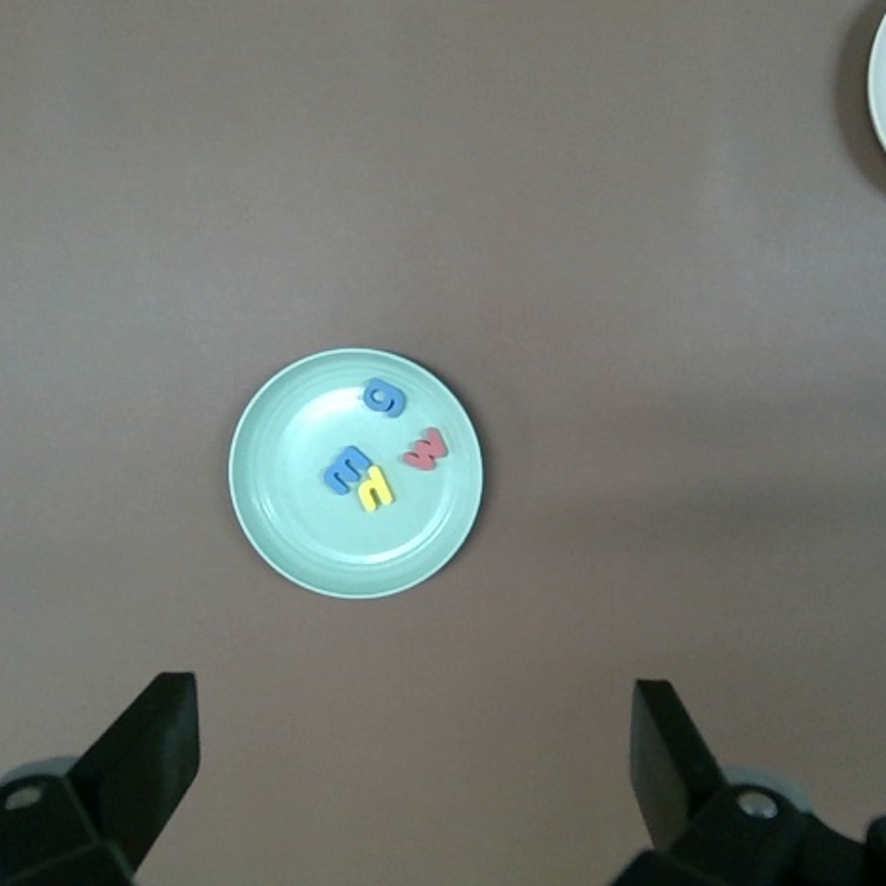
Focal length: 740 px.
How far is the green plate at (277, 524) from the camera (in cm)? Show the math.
Physical size ≈ 20.1 cm
Edge pixels: (229, 474), (484, 474)
Apparent size = 484 - 229 = 255 px
Depth = focal length × physical size / apparent size = 740 × 20.1 / 255 = 58.3 cm
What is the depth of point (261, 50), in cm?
57.1
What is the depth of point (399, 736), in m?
0.632
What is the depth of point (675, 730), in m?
0.127
